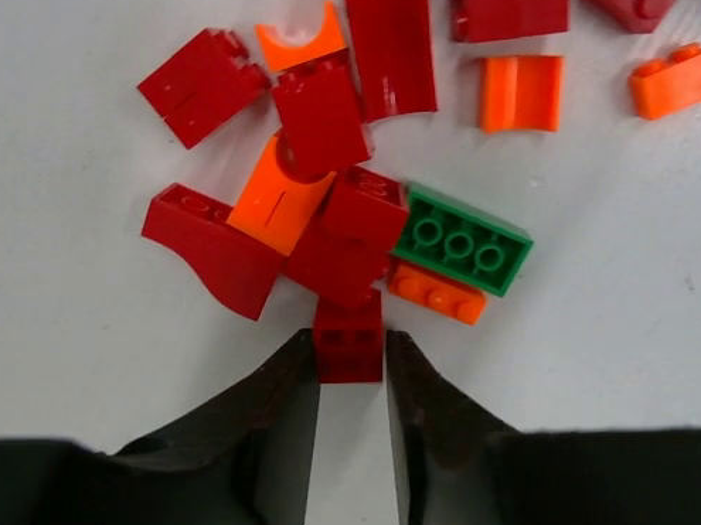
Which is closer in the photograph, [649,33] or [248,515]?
[248,515]

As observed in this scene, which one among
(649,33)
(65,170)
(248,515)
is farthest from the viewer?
(65,170)

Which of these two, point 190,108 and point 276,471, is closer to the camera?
point 276,471

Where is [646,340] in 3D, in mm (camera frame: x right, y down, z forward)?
(80, 21, 145)

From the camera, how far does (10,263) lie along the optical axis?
146 millimetres

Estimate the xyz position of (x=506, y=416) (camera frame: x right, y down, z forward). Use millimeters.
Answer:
(45, 45, 157)

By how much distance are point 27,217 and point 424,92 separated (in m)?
0.102

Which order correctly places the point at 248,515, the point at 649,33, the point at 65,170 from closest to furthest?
the point at 248,515
the point at 649,33
the point at 65,170

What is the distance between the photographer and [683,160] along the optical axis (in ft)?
0.418

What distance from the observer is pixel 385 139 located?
12.9 cm

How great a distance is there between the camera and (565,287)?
14.1 centimetres

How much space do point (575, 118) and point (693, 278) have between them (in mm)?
54

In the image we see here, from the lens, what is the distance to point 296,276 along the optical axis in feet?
0.420

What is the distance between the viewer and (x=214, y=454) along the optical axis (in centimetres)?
6.9

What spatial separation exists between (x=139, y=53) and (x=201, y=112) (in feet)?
0.080

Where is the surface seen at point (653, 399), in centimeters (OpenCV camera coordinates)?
(8.6, 3.9, 15.2)

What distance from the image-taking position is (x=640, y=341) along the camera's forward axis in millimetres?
146

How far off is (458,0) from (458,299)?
0.065m

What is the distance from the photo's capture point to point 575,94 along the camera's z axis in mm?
123

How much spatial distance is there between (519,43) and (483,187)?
0.032 metres

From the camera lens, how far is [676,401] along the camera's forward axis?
152mm

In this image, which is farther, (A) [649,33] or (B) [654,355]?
(B) [654,355]

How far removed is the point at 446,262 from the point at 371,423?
5.8cm
